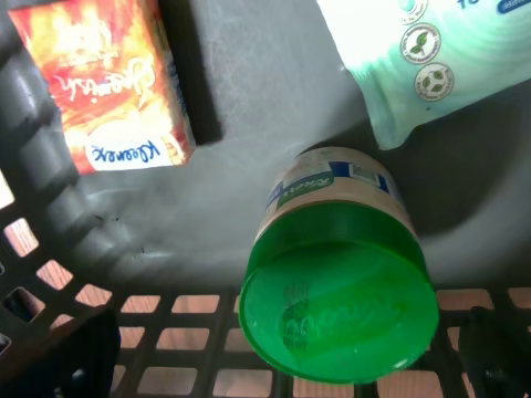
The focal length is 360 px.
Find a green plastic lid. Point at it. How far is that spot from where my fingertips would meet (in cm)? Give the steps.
Where the fingertips would meet: pixel (281, 326), depth ≈ 9.5 cm
Green plastic lid: pixel (339, 309), depth ≈ 11.7 cm
Forward = object depth − fingertip depth = 11.7 − 9.5 = 2.2 cm
Right of the fingertips ≈ 1.8 cm
Down from the fingertips ≈ 0.2 cm
Distance = √(forward² + right² + down²) = √(2.2² + 1.8² + 0.2²) = 2.8 cm
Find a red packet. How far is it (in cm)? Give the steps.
Location: (95, 40)
Edge pixels: (54, 98), (173, 67)
Size in the image = √((173 − 54)² + (98 − 67)²) = 123 px
Real size ≈ 5.2 cm
Distance = focal length × real size / size in the image = 360 × 5.2 / 123 = 15.2 cm
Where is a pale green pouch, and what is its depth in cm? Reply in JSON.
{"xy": [434, 53], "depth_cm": 13.5}
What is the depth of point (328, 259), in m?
0.110
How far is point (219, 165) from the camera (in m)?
0.191
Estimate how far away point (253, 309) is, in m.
0.121
